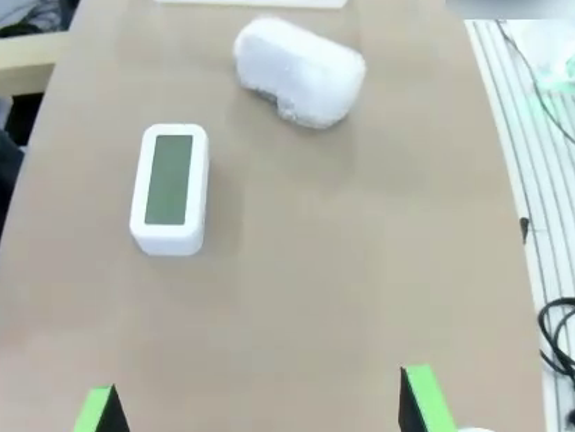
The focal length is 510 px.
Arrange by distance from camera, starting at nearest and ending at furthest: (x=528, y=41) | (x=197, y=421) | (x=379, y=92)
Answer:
(x=197, y=421) < (x=379, y=92) < (x=528, y=41)

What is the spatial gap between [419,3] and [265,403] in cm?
63.1

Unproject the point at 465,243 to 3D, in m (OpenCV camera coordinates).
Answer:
(0.201, 0.029, 0.547)

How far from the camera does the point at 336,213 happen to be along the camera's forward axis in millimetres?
551

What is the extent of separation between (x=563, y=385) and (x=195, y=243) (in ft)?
1.742

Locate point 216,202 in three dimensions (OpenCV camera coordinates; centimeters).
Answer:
(-7.7, -1.5, 54.7)

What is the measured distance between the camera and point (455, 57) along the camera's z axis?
68.6cm

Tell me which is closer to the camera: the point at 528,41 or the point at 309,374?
the point at 309,374

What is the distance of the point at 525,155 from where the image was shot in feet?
2.581

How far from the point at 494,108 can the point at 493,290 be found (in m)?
0.431

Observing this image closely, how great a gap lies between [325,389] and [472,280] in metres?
0.203

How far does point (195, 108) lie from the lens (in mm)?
606

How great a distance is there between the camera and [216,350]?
47.2cm

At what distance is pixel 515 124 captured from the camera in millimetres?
816

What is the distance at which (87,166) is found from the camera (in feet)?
1.827

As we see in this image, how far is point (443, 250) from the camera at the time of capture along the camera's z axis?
541mm

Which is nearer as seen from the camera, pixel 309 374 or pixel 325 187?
pixel 309 374

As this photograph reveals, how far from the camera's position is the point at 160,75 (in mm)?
628

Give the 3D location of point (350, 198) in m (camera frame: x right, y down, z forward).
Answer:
(0.070, -0.020, 0.561)

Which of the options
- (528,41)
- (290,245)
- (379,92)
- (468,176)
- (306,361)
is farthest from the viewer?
(528,41)

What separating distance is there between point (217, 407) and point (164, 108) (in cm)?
36.1

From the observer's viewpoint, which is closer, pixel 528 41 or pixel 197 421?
pixel 197 421

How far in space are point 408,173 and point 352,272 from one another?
0.481ft
